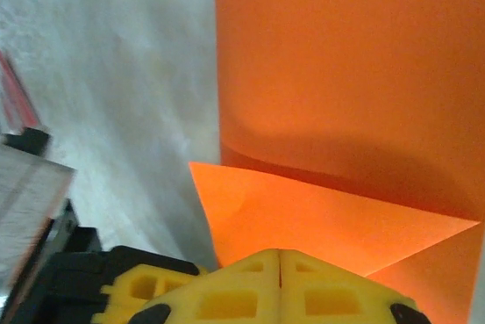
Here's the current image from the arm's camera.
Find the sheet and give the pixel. (364, 37)
